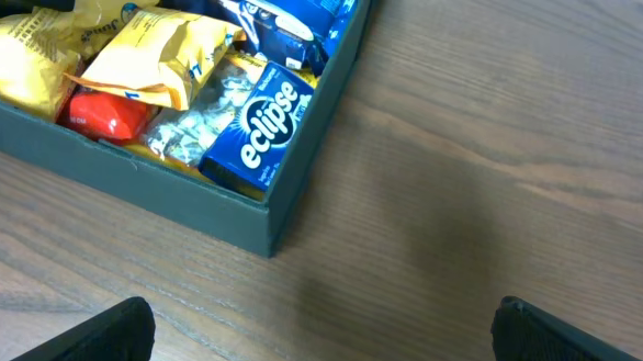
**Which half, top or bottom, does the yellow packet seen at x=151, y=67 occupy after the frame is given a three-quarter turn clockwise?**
Bottom.

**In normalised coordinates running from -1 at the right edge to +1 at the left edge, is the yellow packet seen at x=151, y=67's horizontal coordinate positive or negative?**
Positive.

